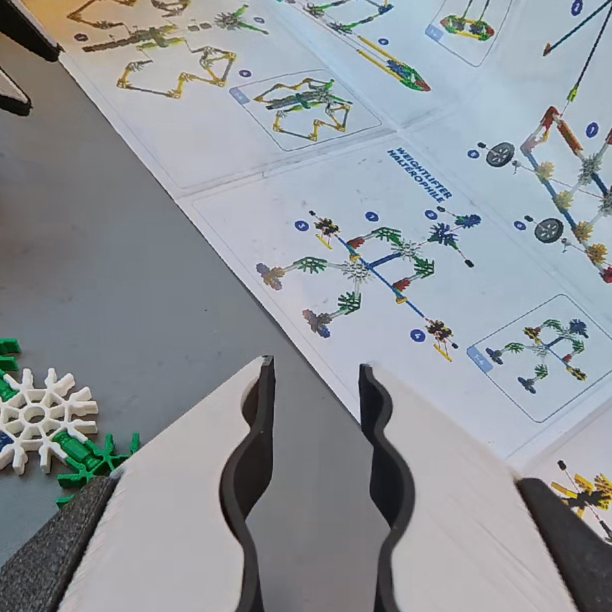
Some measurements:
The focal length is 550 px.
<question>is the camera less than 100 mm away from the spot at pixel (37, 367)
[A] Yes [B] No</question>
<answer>[B] No</answer>
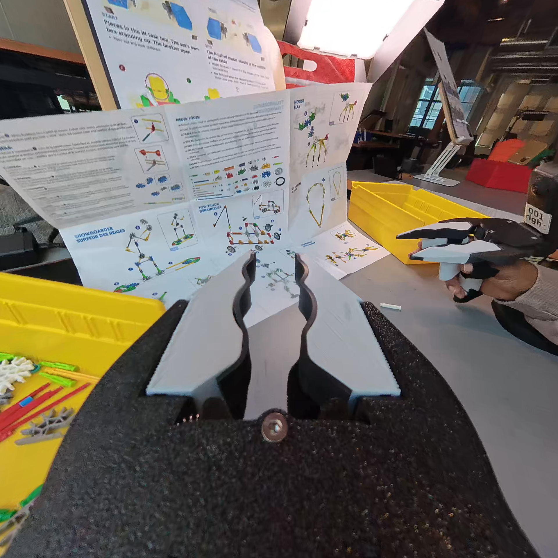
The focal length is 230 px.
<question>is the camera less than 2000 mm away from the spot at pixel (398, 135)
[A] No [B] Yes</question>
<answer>[A] No</answer>
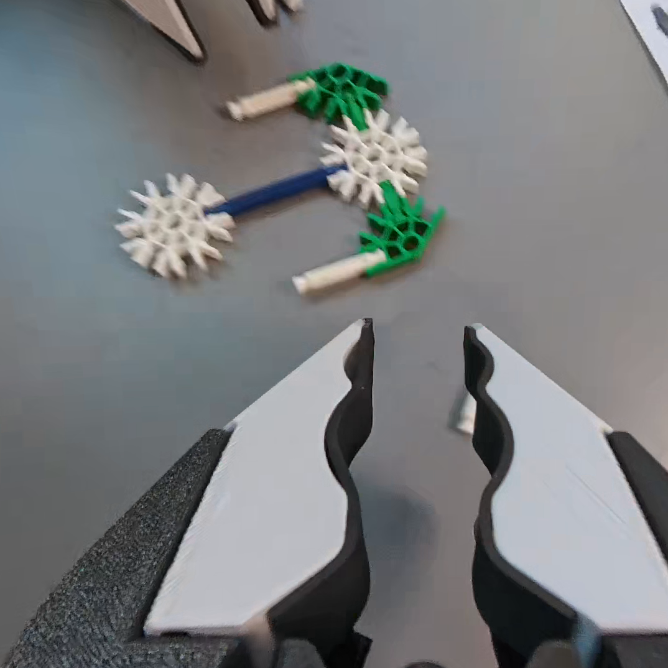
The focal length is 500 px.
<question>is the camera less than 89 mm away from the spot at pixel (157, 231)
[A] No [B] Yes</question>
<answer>[A] No</answer>
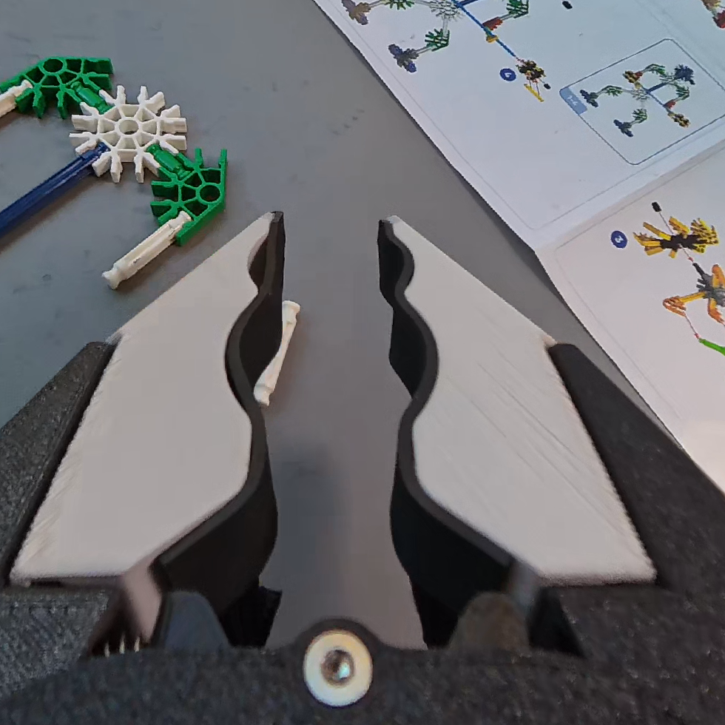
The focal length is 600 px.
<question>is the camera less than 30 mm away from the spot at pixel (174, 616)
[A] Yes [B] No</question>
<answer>[B] No</answer>
